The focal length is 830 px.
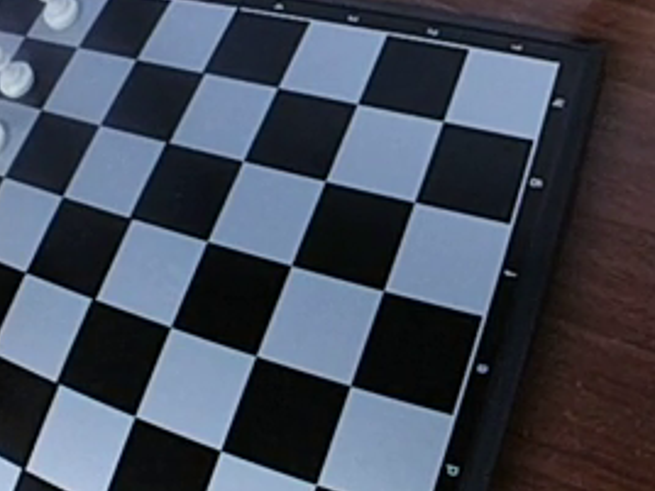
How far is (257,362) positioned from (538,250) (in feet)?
0.307

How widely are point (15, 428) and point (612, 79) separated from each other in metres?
0.245

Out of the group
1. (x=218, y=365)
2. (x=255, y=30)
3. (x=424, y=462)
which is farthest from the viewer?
(x=255, y=30)

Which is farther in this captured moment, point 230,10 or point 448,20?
point 230,10

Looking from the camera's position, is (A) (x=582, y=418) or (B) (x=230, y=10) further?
(B) (x=230, y=10)

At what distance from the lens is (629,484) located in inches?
9.07

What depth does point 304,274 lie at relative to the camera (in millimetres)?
265

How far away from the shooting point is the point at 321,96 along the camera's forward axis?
0.960 feet

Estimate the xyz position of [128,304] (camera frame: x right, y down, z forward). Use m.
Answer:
(-0.067, 0.021, 0.276)

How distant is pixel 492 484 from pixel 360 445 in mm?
42

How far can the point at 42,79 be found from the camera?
32.8 cm

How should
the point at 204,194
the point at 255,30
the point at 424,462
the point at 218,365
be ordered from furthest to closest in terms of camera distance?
the point at 255,30 > the point at 204,194 > the point at 218,365 > the point at 424,462

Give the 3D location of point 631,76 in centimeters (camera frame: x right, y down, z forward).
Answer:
(11.1, -6.1, 28.5)

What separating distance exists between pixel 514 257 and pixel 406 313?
0.123ft

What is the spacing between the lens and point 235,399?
0.254 m

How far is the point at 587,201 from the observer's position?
270 millimetres

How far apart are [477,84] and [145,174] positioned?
12.3 cm

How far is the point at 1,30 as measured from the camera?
348 millimetres

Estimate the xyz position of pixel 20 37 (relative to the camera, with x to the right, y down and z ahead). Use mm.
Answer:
(-137, -86, 342)

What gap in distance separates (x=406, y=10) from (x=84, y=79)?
0.132 meters

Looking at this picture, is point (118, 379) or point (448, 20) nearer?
point (118, 379)

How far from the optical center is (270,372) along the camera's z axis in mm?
255

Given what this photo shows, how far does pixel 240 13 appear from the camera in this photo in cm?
31.8
